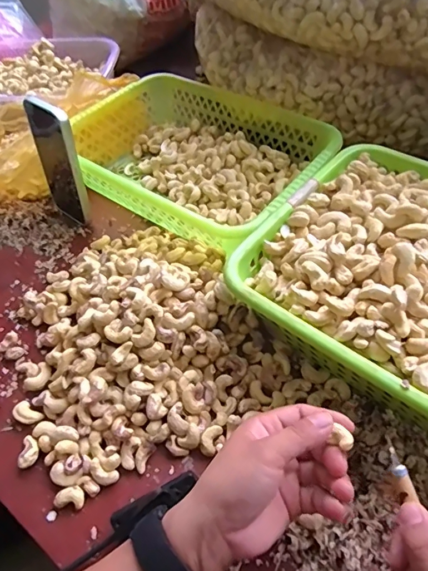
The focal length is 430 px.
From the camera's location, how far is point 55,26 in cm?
82.3

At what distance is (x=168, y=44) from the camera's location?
0.882 meters

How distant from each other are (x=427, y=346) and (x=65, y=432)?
1.006 ft

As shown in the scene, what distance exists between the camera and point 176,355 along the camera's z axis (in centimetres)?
41.0

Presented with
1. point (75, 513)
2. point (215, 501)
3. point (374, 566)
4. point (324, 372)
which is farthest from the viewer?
point (324, 372)

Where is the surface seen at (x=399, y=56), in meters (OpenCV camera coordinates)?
(0.220, -0.271, 0.515)

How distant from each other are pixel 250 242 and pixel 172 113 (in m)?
0.379

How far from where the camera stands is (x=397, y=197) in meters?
0.435

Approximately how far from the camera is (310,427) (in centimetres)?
29.2

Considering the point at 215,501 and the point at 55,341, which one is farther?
the point at 55,341

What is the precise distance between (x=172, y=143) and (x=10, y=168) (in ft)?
0.751

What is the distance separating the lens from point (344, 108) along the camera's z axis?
1.876 ft

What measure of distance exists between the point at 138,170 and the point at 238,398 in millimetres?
380

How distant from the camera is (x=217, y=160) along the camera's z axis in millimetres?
599

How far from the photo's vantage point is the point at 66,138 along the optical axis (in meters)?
0.499

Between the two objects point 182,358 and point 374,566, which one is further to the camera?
point 182,358

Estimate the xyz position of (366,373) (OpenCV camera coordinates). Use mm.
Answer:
(113, 65, 323)

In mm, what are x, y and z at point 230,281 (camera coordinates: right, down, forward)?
(15, -3, 382)

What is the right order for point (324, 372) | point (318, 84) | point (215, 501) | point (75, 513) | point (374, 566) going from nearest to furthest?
point (215, 501) < point (374, 566) < point (75, 513) < point (324, 372) < point (318, 84)

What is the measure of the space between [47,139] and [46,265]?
0.185 metres

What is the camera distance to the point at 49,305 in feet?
1.560

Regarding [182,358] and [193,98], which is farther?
[193,98]

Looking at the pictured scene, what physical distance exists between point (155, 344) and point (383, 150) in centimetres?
33.0
